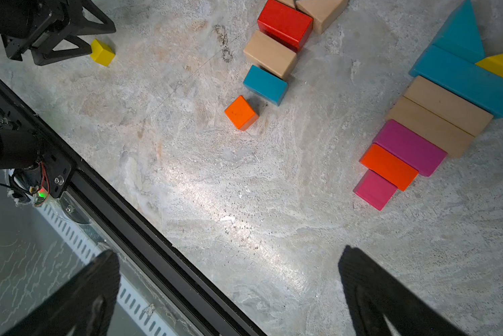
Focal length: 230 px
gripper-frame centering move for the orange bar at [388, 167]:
right by 0.176 metres, then down by 0.039 metres
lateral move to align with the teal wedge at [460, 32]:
right by 0.230 metres
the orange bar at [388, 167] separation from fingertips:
0.237 metres
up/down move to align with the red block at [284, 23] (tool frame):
up by 0.092 metres
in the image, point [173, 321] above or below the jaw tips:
below
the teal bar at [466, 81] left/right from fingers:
right by 0.242 metres
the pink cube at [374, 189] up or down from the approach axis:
down
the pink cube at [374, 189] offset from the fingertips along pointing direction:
0.145 metres
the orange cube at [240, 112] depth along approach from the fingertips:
0.219 metres
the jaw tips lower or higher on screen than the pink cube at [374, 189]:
lower
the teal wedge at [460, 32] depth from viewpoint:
0.224 metres
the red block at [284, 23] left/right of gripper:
right
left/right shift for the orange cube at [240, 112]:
right by 0.017 metres
